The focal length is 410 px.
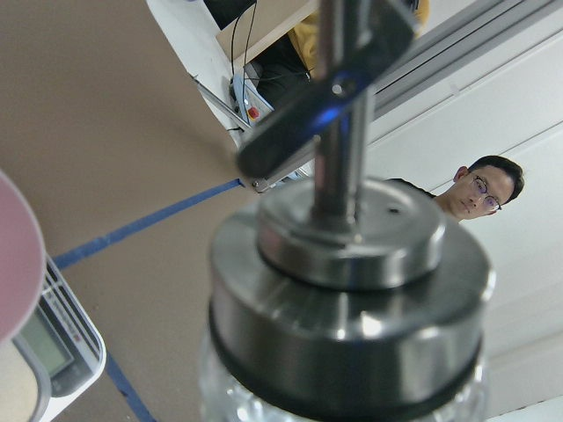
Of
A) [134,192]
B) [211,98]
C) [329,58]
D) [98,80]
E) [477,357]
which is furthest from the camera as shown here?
[211,98]

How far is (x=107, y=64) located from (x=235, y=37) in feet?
2.674

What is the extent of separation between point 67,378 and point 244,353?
15.2cm

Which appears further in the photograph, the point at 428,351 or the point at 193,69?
the point at 193,69

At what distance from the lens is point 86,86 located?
406 millimetres

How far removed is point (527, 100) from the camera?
84.76 inches

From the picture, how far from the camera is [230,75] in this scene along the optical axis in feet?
3.802

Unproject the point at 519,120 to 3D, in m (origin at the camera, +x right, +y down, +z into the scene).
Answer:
(1.276, -0.479, 2.187)

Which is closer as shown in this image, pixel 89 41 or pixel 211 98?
pixel 89 41

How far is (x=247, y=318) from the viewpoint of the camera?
0.124 m

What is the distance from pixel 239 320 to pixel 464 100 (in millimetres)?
2424

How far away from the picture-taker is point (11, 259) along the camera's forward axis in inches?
5.18

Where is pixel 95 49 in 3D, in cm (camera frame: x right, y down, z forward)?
(-20.8, -17.8, 45.2)

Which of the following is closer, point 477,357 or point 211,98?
point 477,357

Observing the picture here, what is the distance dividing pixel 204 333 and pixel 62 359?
0.493 feet

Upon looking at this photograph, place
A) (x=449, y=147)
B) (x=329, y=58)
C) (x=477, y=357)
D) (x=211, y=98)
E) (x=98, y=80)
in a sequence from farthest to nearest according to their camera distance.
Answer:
(x=449, y=147)
(x=211, y=98)
(x=98, y=80)
(x=477, y=357)
(x=329, y=58)

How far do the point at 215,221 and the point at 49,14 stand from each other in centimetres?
27.6

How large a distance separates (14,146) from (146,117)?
18.9 cm

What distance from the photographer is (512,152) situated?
2227 mm

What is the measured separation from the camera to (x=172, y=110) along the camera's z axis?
53.6 cm

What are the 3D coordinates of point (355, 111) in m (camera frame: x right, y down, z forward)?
(0.022, -0.030, 0.123)

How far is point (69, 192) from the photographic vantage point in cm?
32.1

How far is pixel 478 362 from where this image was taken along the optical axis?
144 mm
